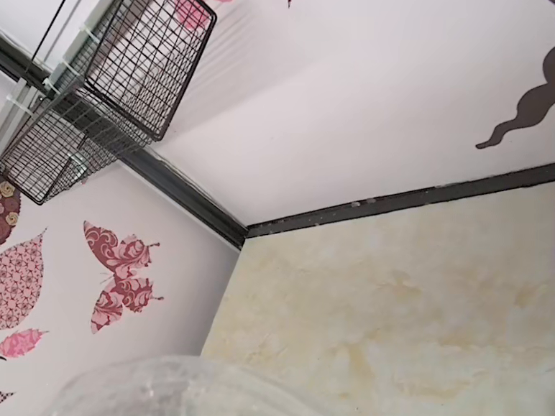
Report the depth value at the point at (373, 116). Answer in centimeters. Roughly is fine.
62 centimeters
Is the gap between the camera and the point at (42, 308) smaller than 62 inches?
Yes
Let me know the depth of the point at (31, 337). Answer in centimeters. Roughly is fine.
67 centimeters
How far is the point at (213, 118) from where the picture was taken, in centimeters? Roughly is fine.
71 centimeters
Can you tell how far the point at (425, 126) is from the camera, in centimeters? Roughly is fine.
61 centimeters
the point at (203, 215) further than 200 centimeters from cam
No
